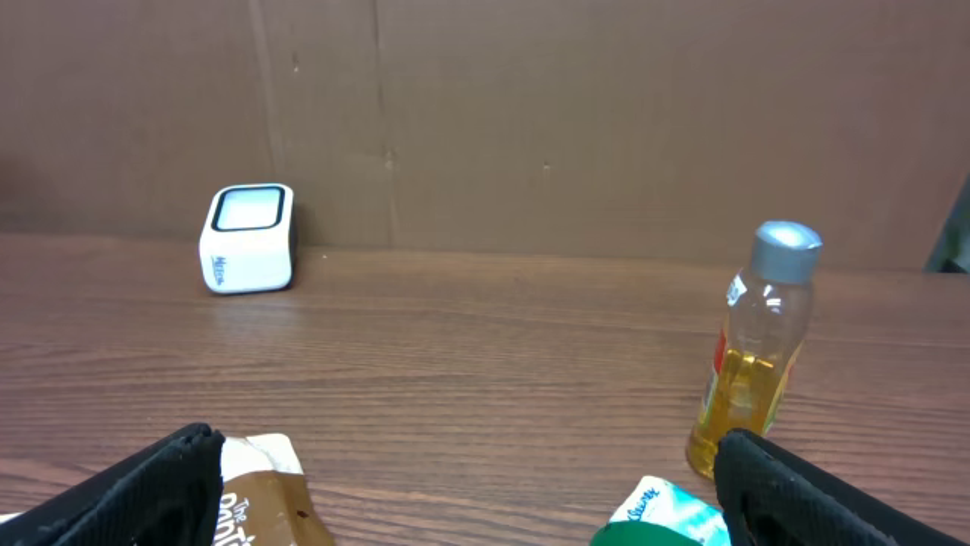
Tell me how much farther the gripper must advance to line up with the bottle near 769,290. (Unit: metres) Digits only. 0.165
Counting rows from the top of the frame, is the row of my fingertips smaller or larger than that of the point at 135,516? smaller
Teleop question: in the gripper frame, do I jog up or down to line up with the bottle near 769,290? down
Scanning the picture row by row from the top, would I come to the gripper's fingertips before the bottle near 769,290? no
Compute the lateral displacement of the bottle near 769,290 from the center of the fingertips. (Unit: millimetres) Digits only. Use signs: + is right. 155
